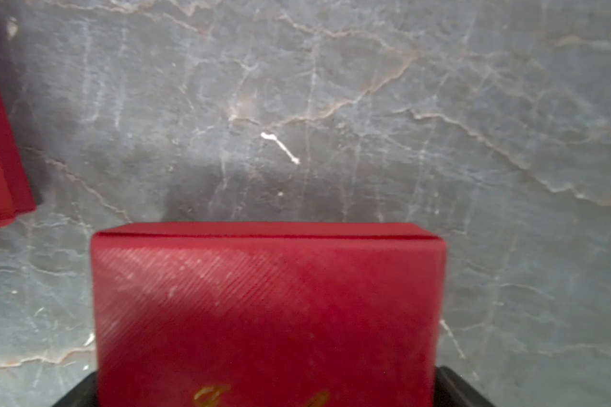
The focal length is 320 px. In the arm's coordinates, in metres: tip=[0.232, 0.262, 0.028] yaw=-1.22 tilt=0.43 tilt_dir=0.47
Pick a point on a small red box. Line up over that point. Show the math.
Small red box: pixel (268, 327)
Spot straight below the gripper: (272, 385)
Error right in the image ≈ -0.001 m
Error up in the image ≈ 0.024 m
Image right, in the arm's axes = (cos(yaw), sin(yaw)) = (cos(-1.22), sin(-1.22)) = (0.344, -0.939)
Image up, in the arm's axes = (-sin(yaw), cos(yaw)) = (0.939, 0.344)
Move = error right × image right + error up × image up = -0.001 × (0.344, -0.939) + 0.024 × (0.939, 0.344) = (0.022, 0.009) m
New position = tip + move = (0.232, 0.262) + (0.022, 0.009) = (0.254, 0.271) m
Length of the move = √(0.022² + 0.009²) = 0.024 m
Lined up to begin with (within 0.02 m)? 0.024 ≥ 0.02, so no
